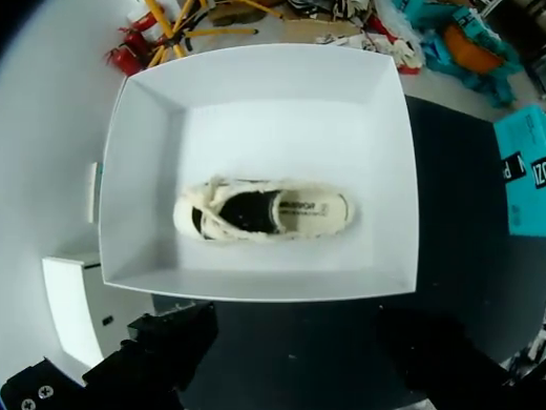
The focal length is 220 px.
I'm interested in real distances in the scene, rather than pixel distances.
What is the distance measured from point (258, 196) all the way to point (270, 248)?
10.3cm

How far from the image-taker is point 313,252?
0.335 meters

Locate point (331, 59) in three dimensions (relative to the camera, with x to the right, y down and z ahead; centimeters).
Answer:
(7.1, -19.9, 24.6)

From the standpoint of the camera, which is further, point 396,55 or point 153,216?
point 396,55

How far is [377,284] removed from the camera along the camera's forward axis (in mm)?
227

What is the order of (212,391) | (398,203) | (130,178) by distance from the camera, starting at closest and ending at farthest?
(398,203) → (130,178) → (212,391)

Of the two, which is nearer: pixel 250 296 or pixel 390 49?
pixel 250 296

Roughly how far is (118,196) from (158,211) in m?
0.104

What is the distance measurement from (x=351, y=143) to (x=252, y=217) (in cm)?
20.8

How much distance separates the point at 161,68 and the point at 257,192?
239 mm

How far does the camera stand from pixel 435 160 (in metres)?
0.333

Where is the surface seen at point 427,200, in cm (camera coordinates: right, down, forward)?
(27.4, -1.5, 32.7)

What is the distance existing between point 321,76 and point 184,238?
33.8cm

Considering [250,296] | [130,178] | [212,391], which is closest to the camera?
[250,296]

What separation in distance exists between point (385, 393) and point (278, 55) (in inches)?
24.79

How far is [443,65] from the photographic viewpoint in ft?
3.327

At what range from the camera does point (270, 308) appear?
33.1 centimetres

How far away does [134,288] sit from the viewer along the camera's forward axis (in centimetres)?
21.4

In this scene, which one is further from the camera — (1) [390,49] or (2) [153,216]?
(1) [390,49]

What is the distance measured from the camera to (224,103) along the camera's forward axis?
374 millimetres

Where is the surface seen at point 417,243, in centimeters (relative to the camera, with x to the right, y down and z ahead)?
(14.7, 3.6, 19.1)

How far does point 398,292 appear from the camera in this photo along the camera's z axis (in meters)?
0.186

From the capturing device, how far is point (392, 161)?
255mm
